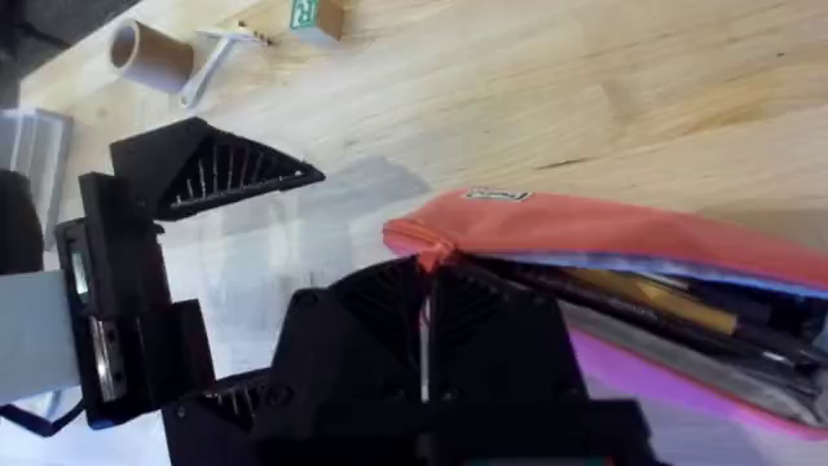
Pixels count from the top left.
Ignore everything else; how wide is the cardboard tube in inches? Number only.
2.2
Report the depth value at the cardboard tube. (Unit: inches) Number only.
19.0
